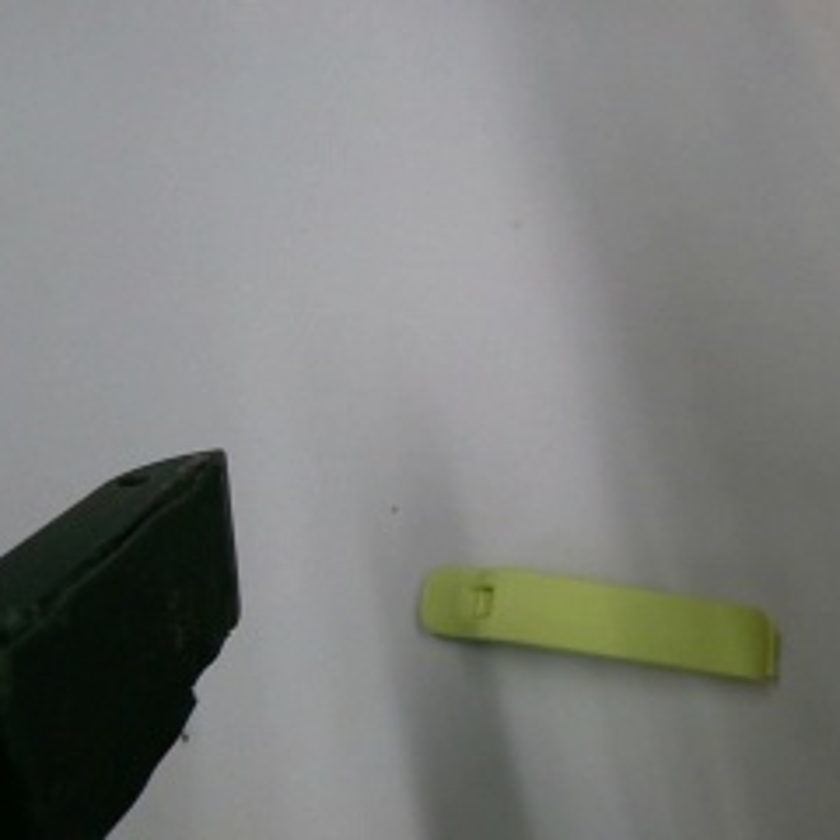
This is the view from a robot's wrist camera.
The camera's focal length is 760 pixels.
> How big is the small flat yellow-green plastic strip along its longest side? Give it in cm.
6.8
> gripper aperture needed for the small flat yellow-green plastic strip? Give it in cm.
1.4
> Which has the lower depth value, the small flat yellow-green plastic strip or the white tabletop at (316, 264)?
small flat yellow-green plastic strip
